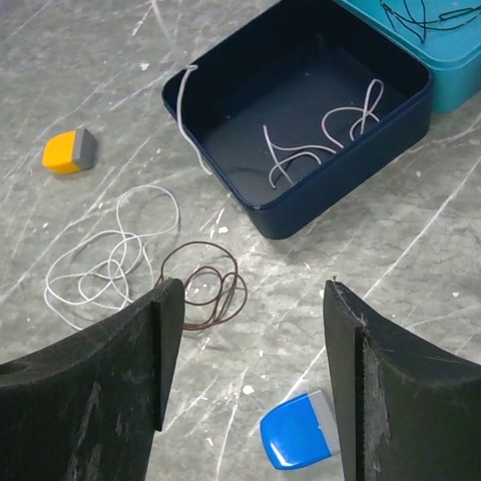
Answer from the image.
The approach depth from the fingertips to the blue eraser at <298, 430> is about 0.8 centimeters.
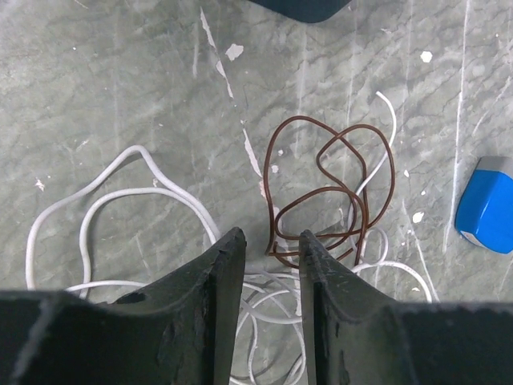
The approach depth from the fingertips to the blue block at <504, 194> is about 4.9 centimeters.
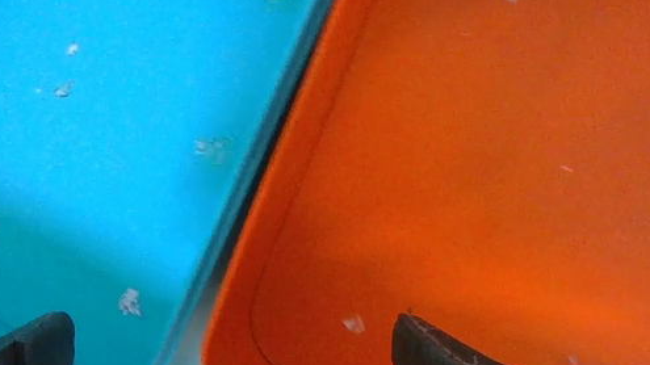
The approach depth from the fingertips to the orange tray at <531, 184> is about 4.6 centimeters.
